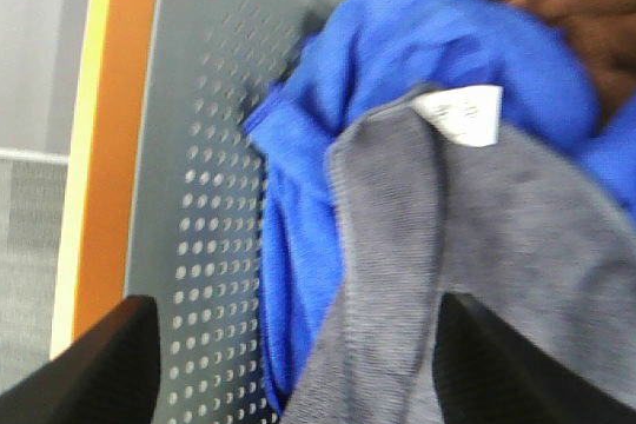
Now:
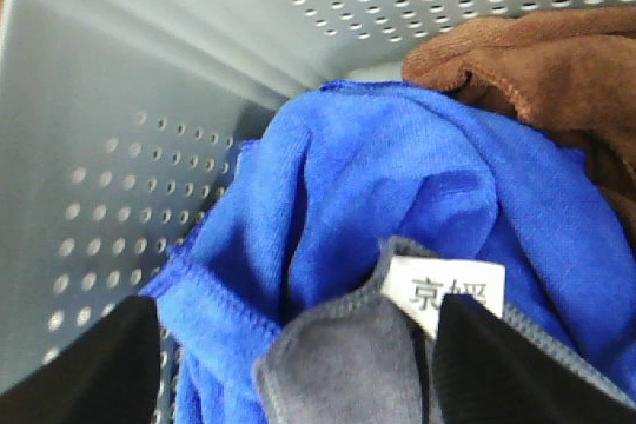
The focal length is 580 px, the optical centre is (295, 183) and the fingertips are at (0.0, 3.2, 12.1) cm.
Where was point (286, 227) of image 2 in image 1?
[345, 83]
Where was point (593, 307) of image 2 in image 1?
[560, 124]
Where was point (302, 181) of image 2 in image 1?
[354, 53]
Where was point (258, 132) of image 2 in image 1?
[318, 32]
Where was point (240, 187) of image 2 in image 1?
[311, 59]
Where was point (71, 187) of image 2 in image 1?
[203, 42]
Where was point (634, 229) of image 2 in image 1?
[595, 79]
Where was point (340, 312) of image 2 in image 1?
[383, 115]
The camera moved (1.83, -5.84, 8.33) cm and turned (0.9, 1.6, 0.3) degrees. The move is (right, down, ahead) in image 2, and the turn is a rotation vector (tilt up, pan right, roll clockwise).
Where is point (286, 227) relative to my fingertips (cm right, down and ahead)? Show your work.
Match in image 1: (345, 83)
Lens distortion: small
Without the rotation = (345, 83) rotated by (-0.9, -1.6, -0.3) degrees = (328, 92)
Disparity in y = 92 - 227 = -135 px
Pixels from centre = 92 - 183 = -91 px
Depth = (focal length · move down - pixels from centre · move ahead) / disparity = (580 · (-5.84) - (-91) · 8.33) / (-135) = (-3387.2 - (-758.03)) / (-135) = -2629.17 / (-135) = 19.5 cm
Right of the camera = (x - centre x) · depth / focal length = (286 - 295) · 19.5 / 580 = -0.3 cm
Down from the camera = (y - centre y) · depth / focal length = (227 - 183) · 19.5 / 580 = 1.5 cm
Offset = (right, down, depth) - fingertips = (-0.3, 1.5, 19.5) - (0.0, 3.2, 12.1) = (-0.3, -1.7, 7.4) cm
Is that point where the fingertips would close? no
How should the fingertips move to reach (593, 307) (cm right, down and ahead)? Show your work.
Match in image 1: (560, 124)
Lens distortion: small
Without the rotation = (560, 124) rotated by (-0.9, -1.6, -0.3) degrees = (540, 133)
Disparity in y = 133 - 307 = -174 px
Pixels from centre = 133 - 183 = -50 px
Depth = (focal length · move down - pixels from centre · move ahead) / disparity = (580 · (-5.84) - (-50) · 8.33) / (-174) = (-3387.2 - (-416.5)) / (-174) = -2970.7 / (-174) = 17.1 cm
Right of the camera = (x - centre x) · depth / focal length = (593 - 295) · 17.1 / 580 = 8.8 cm
Down from the camera = (y - centre y) · depth / focal length = (307 - 183) · 17.1 / 580 = 3.7 cm
Offset = (right, down, depth) - fingertips = (8.8, 3.7, 17.1) - (0.0, 3.2, 12.1) = (8.8, 0.5, 5.0) cm
Is that point where the fingertips would close? no
